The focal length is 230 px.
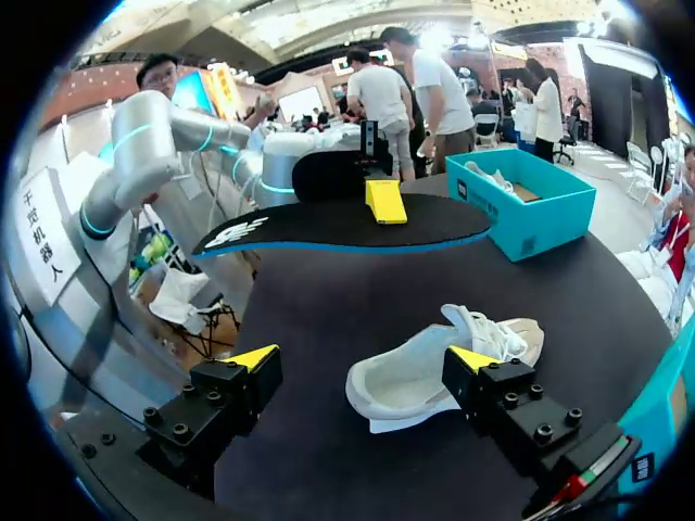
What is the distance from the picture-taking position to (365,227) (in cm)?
15.2

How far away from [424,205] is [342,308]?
12.57 inches

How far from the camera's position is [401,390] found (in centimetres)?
26.9

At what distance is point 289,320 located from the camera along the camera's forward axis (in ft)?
1.533

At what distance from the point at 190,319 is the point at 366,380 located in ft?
4.401

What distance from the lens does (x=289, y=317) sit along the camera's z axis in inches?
18.72

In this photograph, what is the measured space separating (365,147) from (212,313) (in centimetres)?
139.5

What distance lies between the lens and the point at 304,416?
11.74 inches

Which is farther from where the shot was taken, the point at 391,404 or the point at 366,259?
the point at 366,259

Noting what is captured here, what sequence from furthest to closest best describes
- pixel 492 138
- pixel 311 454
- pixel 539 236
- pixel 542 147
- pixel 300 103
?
pixel 300 103, pixel 492 138, pixel 542 147, pixel 539 236, pixel 311 454

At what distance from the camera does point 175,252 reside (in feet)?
4.891

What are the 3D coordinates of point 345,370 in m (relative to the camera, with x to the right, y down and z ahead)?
(-0.029, 0.172, 0.351)

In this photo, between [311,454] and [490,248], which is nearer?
[311,454]

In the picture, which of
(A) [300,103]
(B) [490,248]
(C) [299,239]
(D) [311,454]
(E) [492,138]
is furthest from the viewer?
(A) [300,103]

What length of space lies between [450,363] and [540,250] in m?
0.475

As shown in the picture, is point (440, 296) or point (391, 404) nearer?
point (391, 404)

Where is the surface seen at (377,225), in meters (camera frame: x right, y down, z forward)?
(0.009, -0.029, 0.154)

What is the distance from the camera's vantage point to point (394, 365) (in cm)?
26.8

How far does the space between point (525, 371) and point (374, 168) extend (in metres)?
0.195

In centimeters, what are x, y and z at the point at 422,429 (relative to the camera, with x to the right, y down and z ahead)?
(8.1, 22.2, 24.8)

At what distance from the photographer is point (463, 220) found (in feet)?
0.520

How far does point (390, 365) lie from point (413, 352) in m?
0.033

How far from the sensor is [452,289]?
0.421 metres
